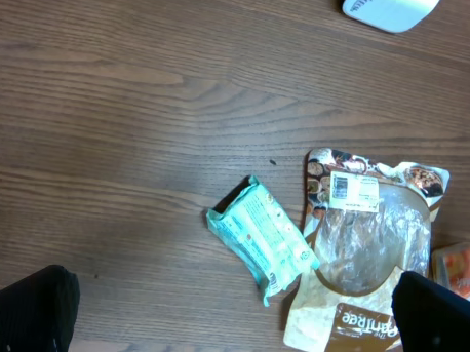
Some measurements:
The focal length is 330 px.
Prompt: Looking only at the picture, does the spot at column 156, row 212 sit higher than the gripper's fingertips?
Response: Yes.

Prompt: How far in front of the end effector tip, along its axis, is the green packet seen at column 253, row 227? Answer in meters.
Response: It's 0.206 meters.

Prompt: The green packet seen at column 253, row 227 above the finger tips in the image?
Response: Yes.

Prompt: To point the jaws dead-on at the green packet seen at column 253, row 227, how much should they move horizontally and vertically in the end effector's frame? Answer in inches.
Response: Shift 0.8 inches to the right and 5.1 inches down.

